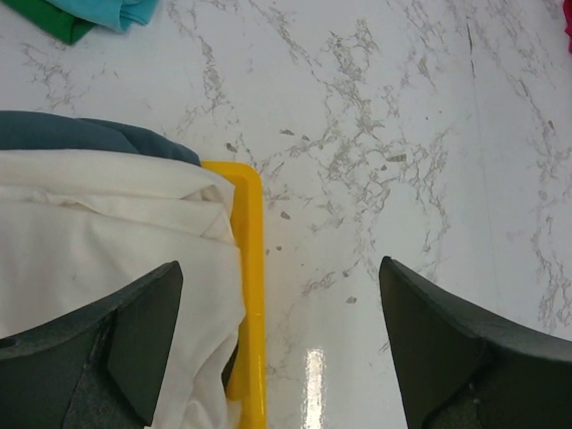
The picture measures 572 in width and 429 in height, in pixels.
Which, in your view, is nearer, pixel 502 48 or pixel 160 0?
pixel 160 0

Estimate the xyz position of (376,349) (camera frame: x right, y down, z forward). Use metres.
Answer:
(0.086, 0.128, 0.371)

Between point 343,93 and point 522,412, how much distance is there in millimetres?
423

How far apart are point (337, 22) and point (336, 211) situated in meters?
0.241

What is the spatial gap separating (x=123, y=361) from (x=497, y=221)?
451 mm

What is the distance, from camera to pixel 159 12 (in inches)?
16.62

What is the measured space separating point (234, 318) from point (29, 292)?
5.12 inches

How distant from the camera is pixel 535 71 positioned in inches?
20.99

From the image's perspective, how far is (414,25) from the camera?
0.505m

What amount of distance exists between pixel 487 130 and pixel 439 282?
0.683 ft

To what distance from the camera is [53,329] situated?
0.083 meters

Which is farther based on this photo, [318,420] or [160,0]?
[160,0]

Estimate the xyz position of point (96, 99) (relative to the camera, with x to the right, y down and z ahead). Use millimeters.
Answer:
(-183, -111, 378)

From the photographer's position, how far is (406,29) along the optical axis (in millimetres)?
499

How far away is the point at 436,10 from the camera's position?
0.522m

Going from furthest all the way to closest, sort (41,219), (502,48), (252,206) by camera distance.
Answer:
(502,48) > (252,206) > (41,219)

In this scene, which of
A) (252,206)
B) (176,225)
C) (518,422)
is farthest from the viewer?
(252,206)

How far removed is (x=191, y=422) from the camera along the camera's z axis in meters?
0.229

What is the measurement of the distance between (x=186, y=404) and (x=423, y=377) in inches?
6.05

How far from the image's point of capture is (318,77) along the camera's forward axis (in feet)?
1.461

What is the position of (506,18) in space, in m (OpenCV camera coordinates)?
(0.308, -0.274, 0.550)

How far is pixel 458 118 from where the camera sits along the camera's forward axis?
1.562 ft

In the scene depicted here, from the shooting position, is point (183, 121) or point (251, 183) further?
point (183, 121)
